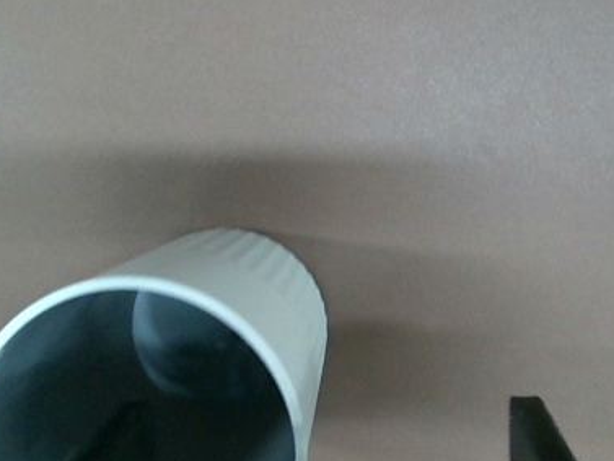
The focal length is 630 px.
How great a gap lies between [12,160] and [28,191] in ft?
0.04

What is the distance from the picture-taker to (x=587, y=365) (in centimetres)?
22.9

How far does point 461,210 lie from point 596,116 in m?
0.06

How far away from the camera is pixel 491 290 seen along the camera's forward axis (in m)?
0.23

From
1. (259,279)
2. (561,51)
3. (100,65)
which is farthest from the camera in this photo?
(100,65)

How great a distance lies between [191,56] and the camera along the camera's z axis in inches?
9.05

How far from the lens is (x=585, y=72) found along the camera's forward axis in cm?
21.3

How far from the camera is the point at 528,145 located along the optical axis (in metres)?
0.22

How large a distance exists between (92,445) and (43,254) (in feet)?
0.42

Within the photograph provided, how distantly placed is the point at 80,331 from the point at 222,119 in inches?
3.37

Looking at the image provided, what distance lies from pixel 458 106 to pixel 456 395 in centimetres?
10.8

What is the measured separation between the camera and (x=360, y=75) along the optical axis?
0.733ft

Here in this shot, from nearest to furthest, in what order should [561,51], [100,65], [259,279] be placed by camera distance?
[259,279] < [561,51] < [100,65]

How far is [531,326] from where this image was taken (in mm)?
230

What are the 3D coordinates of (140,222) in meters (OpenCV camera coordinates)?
(-0.061, -0.003, 0.242)

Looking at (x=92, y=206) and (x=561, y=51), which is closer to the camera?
(x=561, y=51)

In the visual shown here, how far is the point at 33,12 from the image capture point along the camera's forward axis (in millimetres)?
235

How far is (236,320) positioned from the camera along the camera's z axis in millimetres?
146

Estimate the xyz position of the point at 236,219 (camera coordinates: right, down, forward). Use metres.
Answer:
(-0.025, -0.005, 0.238)

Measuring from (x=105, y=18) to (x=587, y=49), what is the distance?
0.17 metres

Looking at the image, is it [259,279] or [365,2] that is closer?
[259,279]

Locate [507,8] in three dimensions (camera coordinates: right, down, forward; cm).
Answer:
(7.1, -7.9, 21.3)
